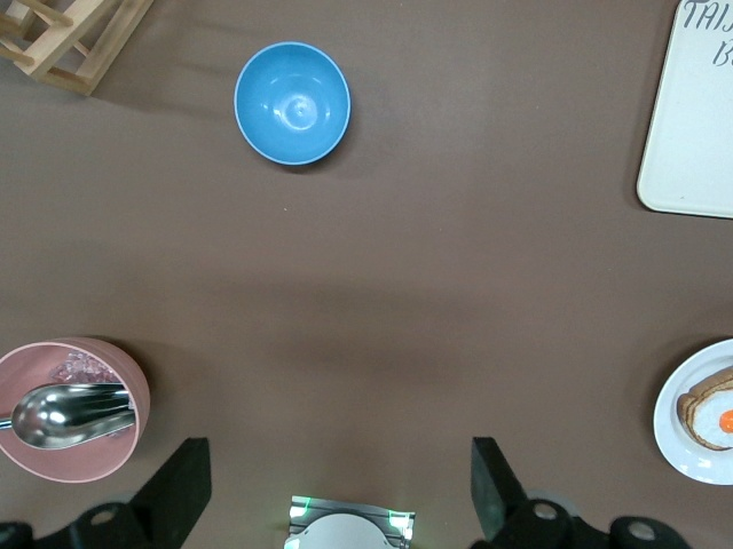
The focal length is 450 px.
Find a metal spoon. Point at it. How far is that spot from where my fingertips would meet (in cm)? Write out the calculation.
Where the fingertips would meet: at (342, 447), depth ≈ 16.4 cm
Metal spoon: at (57, 416), depth ≈ 58.6 cm
Ahead = object depth - fingertip depth = 58.6 - 16.4 = 42.2 cm
Right of the fingertips ≈ -40.6 cm
Down from the fingertips ≈ 12.1 cm
Distance = √(ahead² + right² + down²) = √(42.2² + (-40.6)² + 12.1²) = 59.8 cm
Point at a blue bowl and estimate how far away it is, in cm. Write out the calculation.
Location: (291, 92)
Edges: (292, 42), (292, 164)
Size in the image = 164 - 42 = 122 px
Real size ≈ 13.5 cm
Distance = focal length × real size / size in the image = 450 × 13.5 / 122 = 49.8 cm
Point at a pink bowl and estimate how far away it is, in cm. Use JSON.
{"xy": [26, 366], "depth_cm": 59.2}
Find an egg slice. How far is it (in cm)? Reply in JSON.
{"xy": [714, 414], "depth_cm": 60.7}
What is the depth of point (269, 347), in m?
0.630
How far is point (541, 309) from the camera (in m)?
0.610
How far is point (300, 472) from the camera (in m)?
0.675
